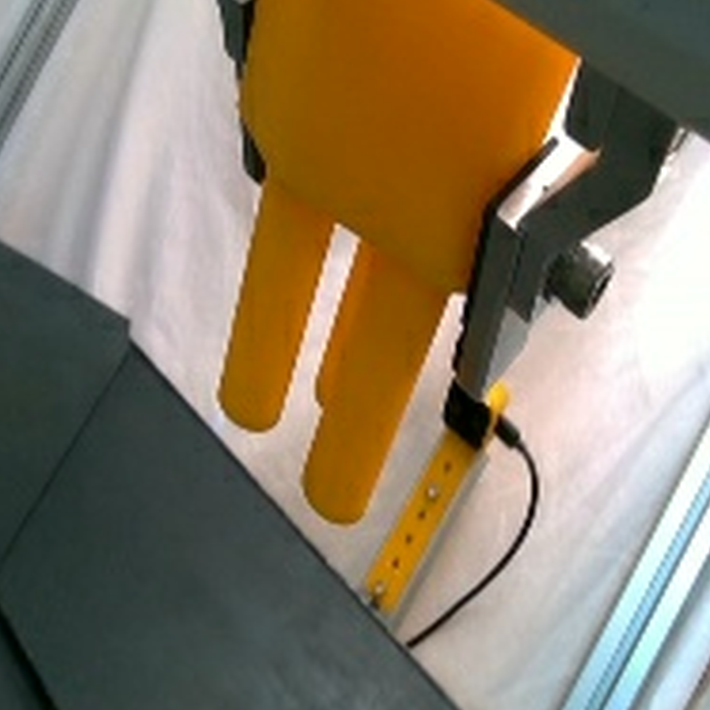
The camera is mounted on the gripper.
From the look of it, the wall @ (13, 370) is 46.0 cm from the camera.
From where the picture was taken, the yellow ruler @ (423, 529) is about 52.4 cm away.
A string stretched from the wall @ (13, 370) to the yellow ruler @ (423, 529) would measure 35.4 cm.
In this image, the depth of the point at (51, 654) is roughly 40.2 cm.
Looking at the point at (149, 123) and the point at (446, 681), the one further back is the point at (149, 123).
